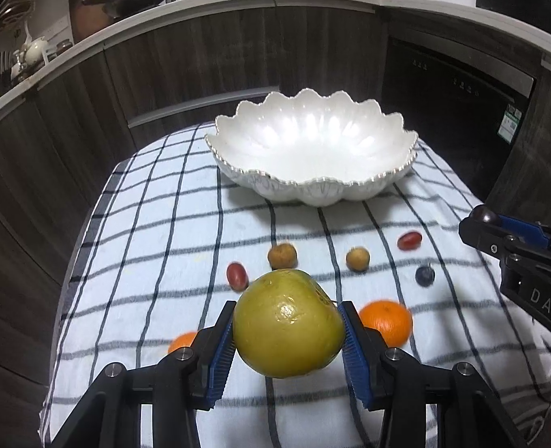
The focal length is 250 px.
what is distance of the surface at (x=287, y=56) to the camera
730 mm
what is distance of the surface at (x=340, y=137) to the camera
392 mm
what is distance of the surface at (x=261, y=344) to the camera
81 mm
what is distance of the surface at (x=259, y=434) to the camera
135 mm
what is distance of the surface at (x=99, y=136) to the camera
769 mm
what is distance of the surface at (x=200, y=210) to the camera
308 mm
